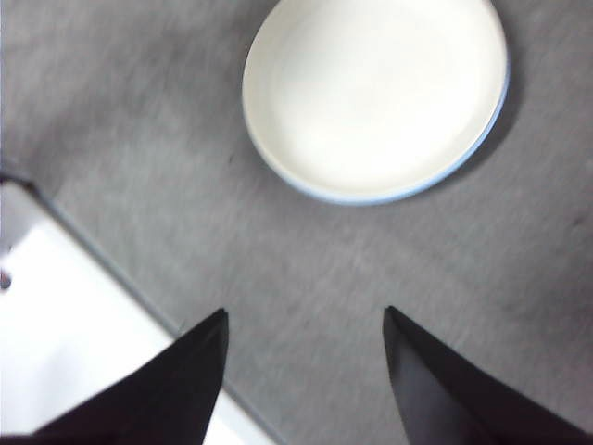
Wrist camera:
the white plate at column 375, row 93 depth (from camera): 34.4 cm
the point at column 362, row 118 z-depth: 34.3 cm
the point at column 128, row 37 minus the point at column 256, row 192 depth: 9.9 cm
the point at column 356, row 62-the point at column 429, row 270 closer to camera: the point at column 429, row 270
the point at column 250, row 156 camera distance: 38.0 cm
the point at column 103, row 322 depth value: 38.6 cm
